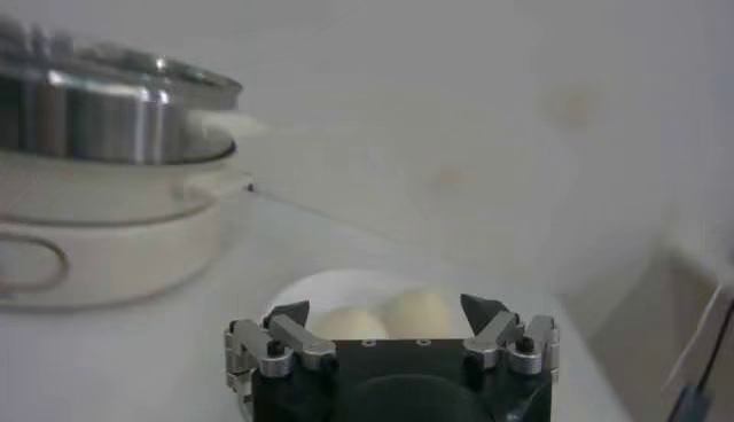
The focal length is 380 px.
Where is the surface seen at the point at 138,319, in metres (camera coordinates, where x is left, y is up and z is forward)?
(0.199, -0.089, 0.322)

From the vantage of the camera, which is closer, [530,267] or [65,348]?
[65,348]

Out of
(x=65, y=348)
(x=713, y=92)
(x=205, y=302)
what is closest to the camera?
(x=65, y=348)

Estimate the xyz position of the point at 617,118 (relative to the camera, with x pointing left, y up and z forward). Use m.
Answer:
(-0.370, 0.145, 0.566)

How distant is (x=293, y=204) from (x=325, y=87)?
0.694 feet

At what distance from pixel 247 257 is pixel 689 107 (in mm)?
651

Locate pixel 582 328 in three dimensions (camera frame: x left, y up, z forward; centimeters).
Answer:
(-35.8, -19.2, 64.2)

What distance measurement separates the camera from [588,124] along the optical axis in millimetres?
576

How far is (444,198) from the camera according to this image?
649mm

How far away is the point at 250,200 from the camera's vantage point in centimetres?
61.7

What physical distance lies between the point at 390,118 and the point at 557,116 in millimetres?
262

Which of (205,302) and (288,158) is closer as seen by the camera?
(205,302)

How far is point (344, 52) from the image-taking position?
2.104 feet

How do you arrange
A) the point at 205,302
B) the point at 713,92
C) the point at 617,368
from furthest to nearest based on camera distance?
1. the point at 617,368
2. the point at 713,92
3. the point at 205,302

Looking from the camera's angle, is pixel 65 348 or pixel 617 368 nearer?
pixel 65 348

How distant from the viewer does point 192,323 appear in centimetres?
34.2

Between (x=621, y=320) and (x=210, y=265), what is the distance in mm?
634

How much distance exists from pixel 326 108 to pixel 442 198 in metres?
0.254

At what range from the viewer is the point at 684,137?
1.812 ft

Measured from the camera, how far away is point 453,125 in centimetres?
62.1

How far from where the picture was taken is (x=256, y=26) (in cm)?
66.7

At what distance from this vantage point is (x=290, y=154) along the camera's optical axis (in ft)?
2.271

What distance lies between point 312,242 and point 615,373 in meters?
0.557
